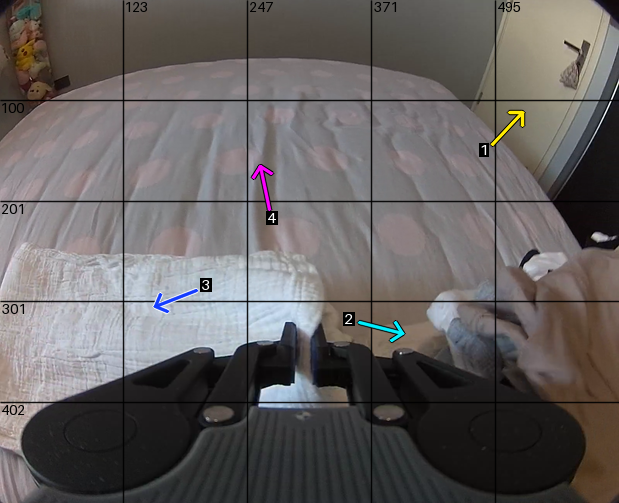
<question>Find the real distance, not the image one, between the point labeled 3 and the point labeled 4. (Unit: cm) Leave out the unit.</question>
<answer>28.7</answer>
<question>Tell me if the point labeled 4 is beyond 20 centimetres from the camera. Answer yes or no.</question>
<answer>yes</answer>
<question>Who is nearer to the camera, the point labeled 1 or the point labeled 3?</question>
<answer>point labeled 3</answer>
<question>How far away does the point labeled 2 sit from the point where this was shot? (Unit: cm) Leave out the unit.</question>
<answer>22.7</answer>
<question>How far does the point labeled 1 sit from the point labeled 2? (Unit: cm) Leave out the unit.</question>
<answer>195.2</answer>
